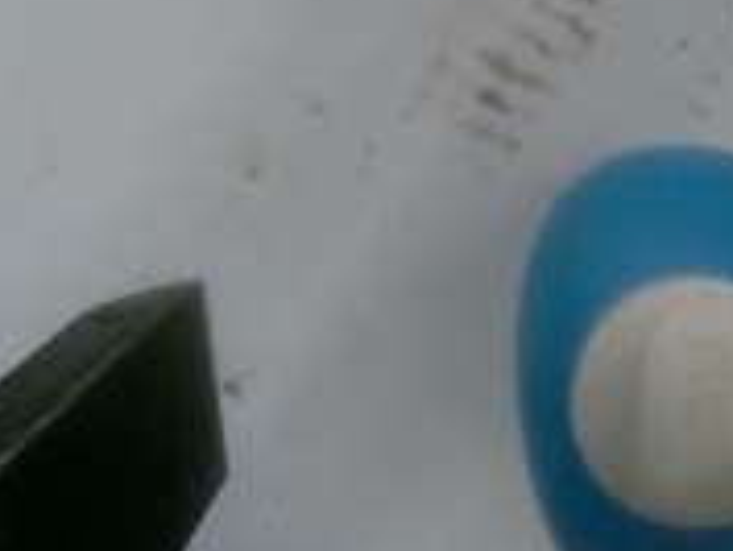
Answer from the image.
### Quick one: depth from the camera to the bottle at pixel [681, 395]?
10.2 cm

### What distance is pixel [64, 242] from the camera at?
33.9 cm

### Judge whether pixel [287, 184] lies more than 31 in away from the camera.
No

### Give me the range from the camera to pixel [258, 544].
33.0 cm

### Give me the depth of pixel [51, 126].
33.6 cm

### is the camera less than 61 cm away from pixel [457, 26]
Yes

